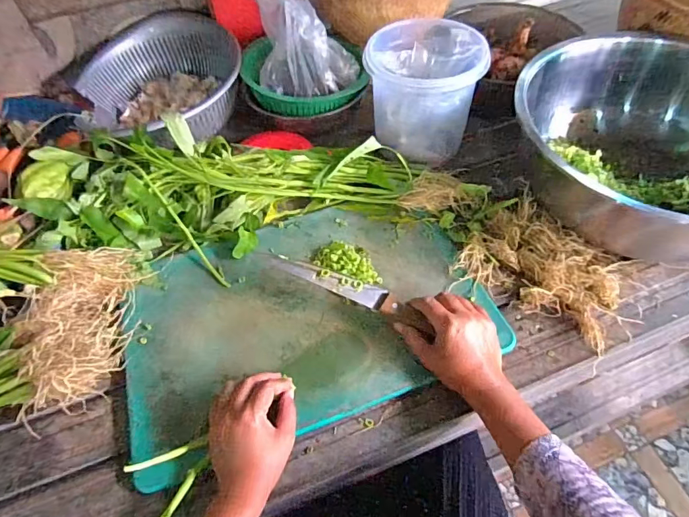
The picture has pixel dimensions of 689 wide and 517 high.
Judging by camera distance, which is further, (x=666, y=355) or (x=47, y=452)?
(x=666, y=355)

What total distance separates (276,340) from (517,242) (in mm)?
343

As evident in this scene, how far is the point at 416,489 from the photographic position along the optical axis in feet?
1.851

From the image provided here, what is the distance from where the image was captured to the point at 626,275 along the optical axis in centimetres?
58.5

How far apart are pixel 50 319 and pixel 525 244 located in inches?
23.61

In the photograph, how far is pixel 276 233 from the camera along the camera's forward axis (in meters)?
0.635

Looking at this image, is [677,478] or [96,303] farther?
[677,478]

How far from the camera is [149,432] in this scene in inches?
18.64

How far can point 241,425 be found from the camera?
0.422 metres

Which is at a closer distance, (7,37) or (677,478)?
(7,37)

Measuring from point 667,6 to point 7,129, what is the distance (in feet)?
3.574

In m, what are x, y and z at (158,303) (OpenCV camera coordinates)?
(-0.240, 0.058, 0.571)

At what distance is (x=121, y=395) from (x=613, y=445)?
1.347 m

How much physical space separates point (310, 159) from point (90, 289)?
343mm

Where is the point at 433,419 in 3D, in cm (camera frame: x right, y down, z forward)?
(9.7, 17.6, 48.4)

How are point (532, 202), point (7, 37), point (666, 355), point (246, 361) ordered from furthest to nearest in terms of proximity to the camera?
1. point (666, 355)
2. point (7, 37)
3. point (532, 202)
4. point (246, 361)

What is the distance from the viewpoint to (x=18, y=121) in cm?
78.5

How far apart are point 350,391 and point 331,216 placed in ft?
0.865

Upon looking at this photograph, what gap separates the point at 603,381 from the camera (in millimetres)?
1146

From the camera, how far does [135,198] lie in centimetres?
63.8

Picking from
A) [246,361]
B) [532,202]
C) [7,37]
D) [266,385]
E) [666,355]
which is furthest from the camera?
[666,355]

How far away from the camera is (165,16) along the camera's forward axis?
32.95 inches

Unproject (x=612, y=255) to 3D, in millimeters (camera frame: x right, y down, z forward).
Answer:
(359, -4, 593)
